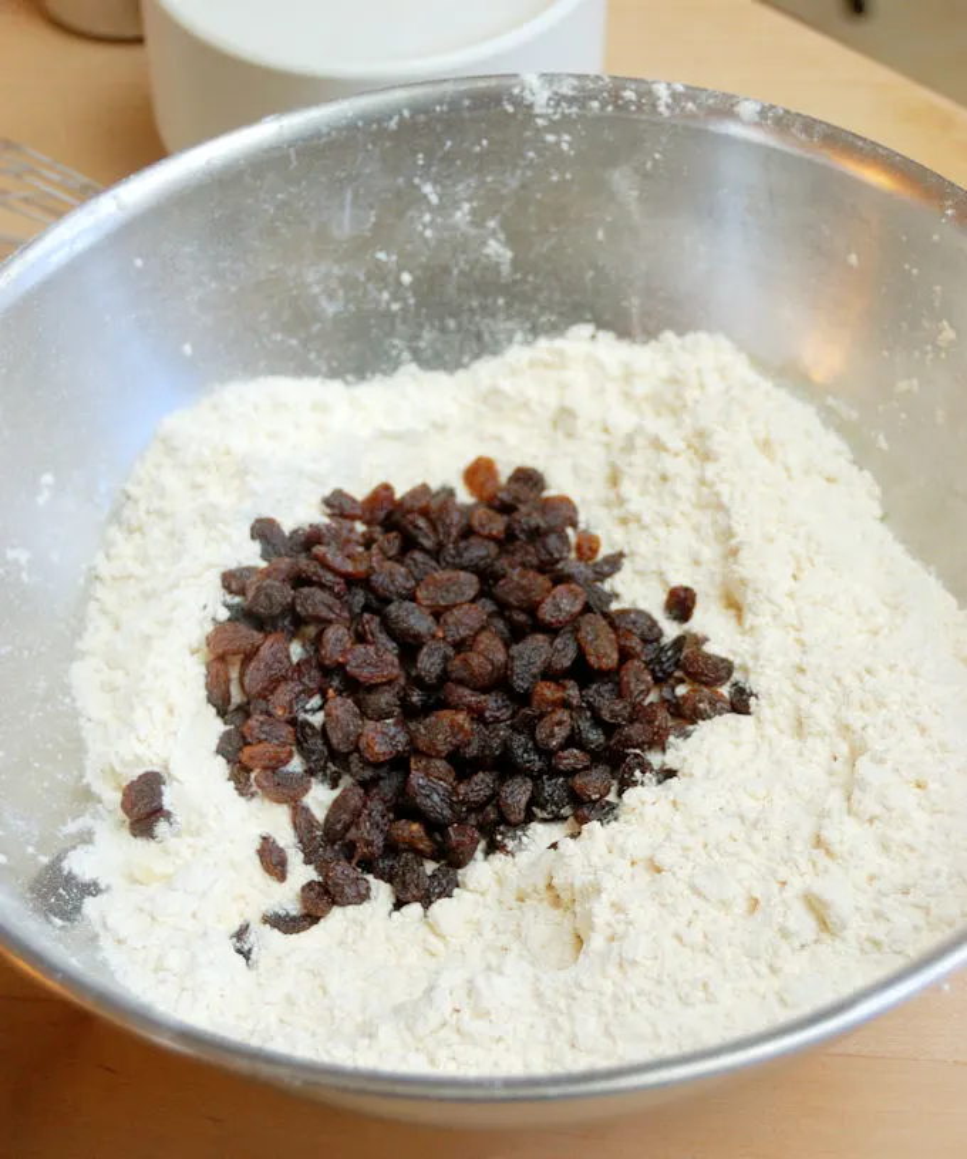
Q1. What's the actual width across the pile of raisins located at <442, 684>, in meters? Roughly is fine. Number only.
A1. 0.12

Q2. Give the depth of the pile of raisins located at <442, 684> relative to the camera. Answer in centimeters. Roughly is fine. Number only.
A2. 44

